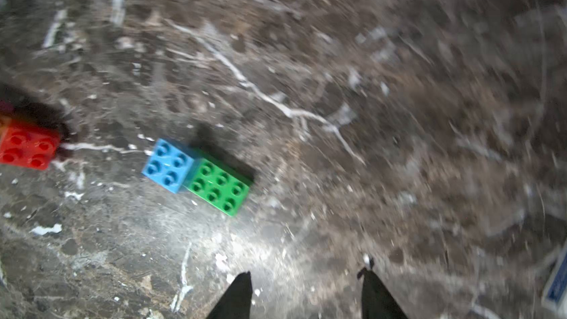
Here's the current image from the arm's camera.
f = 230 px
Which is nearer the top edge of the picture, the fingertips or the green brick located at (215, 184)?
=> the green brick located at (215, 184)
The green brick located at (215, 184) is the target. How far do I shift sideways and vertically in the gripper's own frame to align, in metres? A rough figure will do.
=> left by 0.08 metres, down by 0.03 metres
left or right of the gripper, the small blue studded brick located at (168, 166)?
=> left
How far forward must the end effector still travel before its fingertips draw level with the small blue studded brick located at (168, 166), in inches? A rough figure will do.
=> 4 inches
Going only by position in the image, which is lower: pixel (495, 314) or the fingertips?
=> pixel (495, 314)
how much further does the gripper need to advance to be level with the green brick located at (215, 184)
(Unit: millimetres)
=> 111 millimetres
